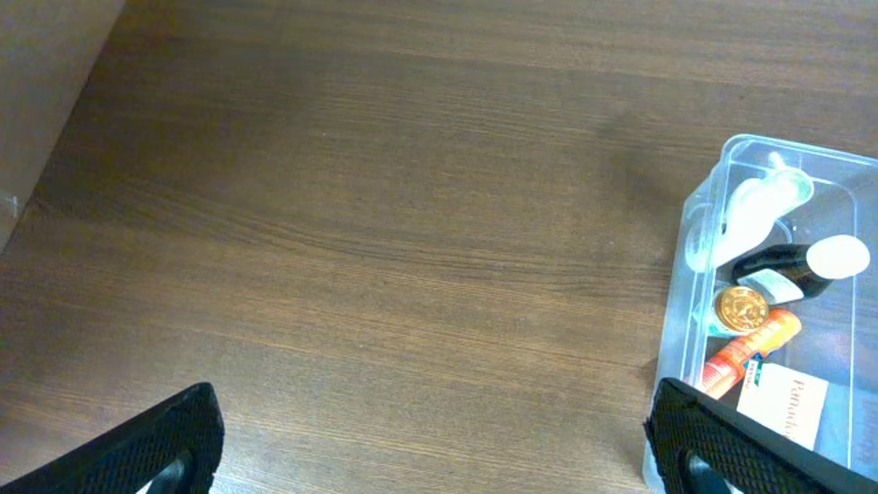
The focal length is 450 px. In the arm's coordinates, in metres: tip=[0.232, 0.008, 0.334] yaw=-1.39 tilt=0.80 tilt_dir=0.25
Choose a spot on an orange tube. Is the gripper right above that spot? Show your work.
Orange tube: pixel (723, 368)
Going straight down, the gripper lands at: (464, 405)
Error right in the image ≈ 0.225 m
Error up in the image ≈ 0.031 m
Image right, in the arm's axes = (cos(yaw), sin(yaw)) = (cos(-1.39), sin(-1.39)) = (0.180, -0.984)
Image up, in the arm's axes = (-sin(yaw), cos(yaw)) = (0.984, 0.180)
Move = error right × image right + error up × image up = 0.225 × (0.180, -0.984) + 0.031 × (0.984, 0.180) = (0.071, -0.216) m
Goal = tip + move = (0.232, 0.008) + (0.071, -0.216) = (0.303, -0.208) m
Distance to move = √(0.071² + (-0.216)²) = 0.227 m
Lined up (within 0.02 m)? 0.227 ≥ 0.02, so no
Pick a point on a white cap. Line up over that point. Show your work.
White cap: pixel (837, 255)
Going straight down, the gripper lands at: (464, 405)
Error right in the image ≈ 0.286 m
Error up in the image ≈ 0.108 m
Image right, in the arm's axes = (cos(yaw), sin(yaw)) = (cos(-1.39), sin(-1.39)) = (0.180, -0.984)
Image up, in the arm's axes = (-sin(yaw), cos(yaw)) = (0.984, 0.180)
Move = error right × image right + error up × image up = 0.286 × (0.180, -0.984) + 0.108 × (0.984, 0.180) = (0.158, -0.262) m
Goal = tip + move = (0.232, 0.008) + (0.158, -0.262) = (0.390, -0.254) m
Distance to move = √(0.158² + (-0.262)²) = 0.306 m
Lined up before moving (within 0.02 m)? 0.306 ≥ 0.02, so no
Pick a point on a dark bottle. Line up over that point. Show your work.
Dark bottle: pixel (790, 269)
Going straight down, the gripper lands at: (464, 405)
Error right in the image ≈ 0.272 m
Error up in the image ≈ 0.107 m
Image right, in the arm's axes = (cos(yaw), sin(yaw)) = (cos(-1.39), sin(-1.39)) = (0.180, -0.984)
Image up, in the arm's axes = (-sin(yaw), cos(yaw)) = (0.984, 0.180)
Move = error right × image right + error up × image up = 0.272 × (0.180, -0.984) + 0.107 × (0.984, 0.180) = (0.154, -0.248) m
Goal = tip + move = (0.232, 0.008) + (0.154, -0.248) = (0.386, -0.240) m
Distance to move = √(0.154² + (-0.248)²) = 0.292 m
Lined up before moving (within 0.02 m)? 0.292 ≥ 0.02, so no
